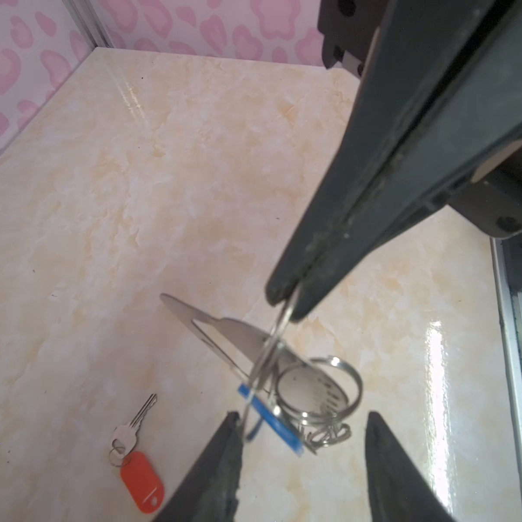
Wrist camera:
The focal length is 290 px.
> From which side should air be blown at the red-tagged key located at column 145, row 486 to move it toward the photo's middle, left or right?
left
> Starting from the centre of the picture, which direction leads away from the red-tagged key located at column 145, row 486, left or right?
right
